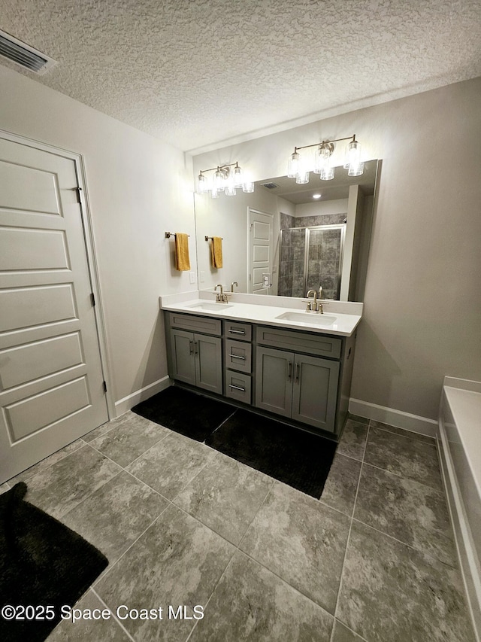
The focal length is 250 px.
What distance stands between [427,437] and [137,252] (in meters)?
2.87

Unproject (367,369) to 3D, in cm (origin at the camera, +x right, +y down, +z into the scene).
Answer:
(109, 42, 220)

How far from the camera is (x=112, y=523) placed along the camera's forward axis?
53.3 inches

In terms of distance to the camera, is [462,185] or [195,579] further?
[462,185]

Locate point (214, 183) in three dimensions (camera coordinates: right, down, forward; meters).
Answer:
(-0.27, -1.41, 2.61)

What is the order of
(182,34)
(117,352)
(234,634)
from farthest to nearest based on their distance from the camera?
(117,352) → (182,34) → (234,634)

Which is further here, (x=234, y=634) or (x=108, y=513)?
(x=108, y=513)

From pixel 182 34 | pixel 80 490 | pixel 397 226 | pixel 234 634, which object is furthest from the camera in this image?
pixel 397 226

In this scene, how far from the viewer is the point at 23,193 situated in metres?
1.57

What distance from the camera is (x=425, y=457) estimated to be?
5.92 feet

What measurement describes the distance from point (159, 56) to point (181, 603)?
8.68ft

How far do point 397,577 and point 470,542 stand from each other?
0.35 metres

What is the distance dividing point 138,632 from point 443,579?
128cm

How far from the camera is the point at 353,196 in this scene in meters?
2.04

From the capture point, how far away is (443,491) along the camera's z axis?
153 cm

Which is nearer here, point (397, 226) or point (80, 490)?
point (80, 490)

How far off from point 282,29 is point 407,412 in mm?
2606

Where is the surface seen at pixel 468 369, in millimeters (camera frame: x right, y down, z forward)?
(1633, 344, 1819)

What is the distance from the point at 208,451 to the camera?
6.13 feet

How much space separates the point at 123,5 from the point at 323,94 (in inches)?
50.2

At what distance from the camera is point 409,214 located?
72.7 inches

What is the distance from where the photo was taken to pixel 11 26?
1188mm

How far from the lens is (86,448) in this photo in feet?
6.27
